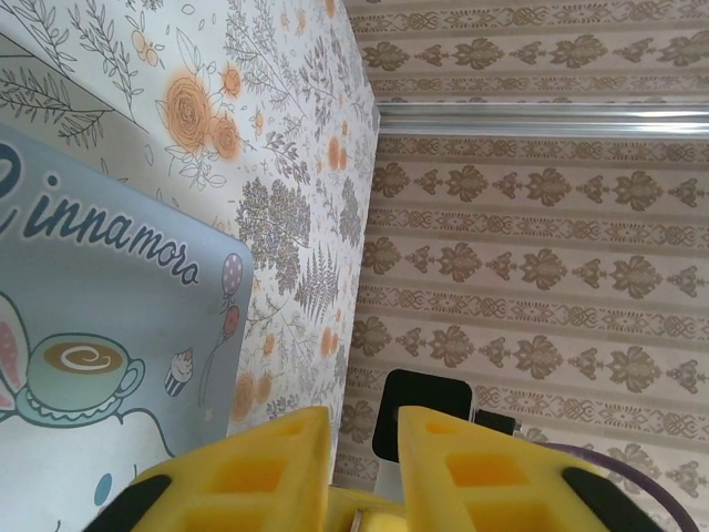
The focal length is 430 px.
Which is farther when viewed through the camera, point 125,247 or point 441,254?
point 441,254

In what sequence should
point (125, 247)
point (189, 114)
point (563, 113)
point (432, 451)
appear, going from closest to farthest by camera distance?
point (432, 451), point (125, 247), point (189, 114), point (563, 113)

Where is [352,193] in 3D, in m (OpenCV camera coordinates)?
(-0.008, -0.106, 0.623)

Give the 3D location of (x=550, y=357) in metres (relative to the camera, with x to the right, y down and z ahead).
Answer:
(0.299, 0.142, 0.670)

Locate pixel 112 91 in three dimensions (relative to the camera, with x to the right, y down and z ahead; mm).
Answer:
(-115, -82, 199)

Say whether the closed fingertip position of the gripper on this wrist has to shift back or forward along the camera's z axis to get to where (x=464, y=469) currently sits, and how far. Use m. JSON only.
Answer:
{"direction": "back", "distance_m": 0.026}

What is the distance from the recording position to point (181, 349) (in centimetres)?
14.6

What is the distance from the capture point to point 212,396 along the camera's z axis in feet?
0.549

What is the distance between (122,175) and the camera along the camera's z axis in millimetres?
209

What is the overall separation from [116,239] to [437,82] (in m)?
0.684

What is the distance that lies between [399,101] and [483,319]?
40.9 centimetres

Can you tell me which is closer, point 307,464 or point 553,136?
point 307,464

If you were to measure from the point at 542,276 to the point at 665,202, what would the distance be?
0.224m

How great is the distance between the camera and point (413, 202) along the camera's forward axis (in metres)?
0.770

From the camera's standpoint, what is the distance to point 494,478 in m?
0.072

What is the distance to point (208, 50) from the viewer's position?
0.877 ft

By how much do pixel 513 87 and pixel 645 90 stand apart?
7.60 inches

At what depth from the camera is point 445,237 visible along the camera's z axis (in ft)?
2.442

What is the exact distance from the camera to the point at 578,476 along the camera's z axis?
0.204 ft

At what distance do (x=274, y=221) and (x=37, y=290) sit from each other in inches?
11.41

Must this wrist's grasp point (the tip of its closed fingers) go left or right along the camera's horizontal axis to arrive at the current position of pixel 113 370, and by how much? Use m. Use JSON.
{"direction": "left", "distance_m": 0.069}

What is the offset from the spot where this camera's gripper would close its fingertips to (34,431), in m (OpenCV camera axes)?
(-0.075, 0.003, 0.003)

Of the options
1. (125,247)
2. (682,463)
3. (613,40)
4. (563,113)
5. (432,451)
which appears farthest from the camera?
(563,113)

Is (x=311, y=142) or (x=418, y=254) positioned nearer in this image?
(x=311, y=142)

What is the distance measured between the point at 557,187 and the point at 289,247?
1.688 feet

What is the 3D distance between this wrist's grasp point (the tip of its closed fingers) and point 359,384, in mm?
648

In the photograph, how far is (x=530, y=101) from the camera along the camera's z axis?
0.719 metres
